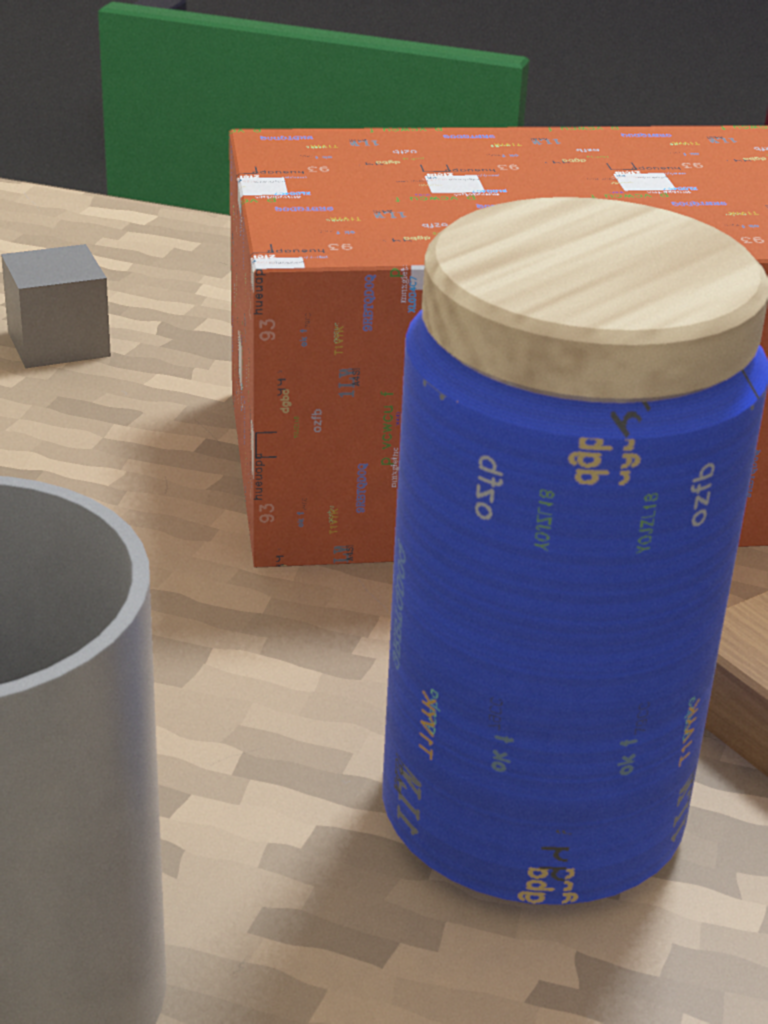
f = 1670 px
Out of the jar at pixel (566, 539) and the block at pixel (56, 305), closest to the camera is the jar.
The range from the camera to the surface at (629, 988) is 360 mm.
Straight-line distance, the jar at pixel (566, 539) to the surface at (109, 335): 313 mm.
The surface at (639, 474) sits 313 mm from the camera.
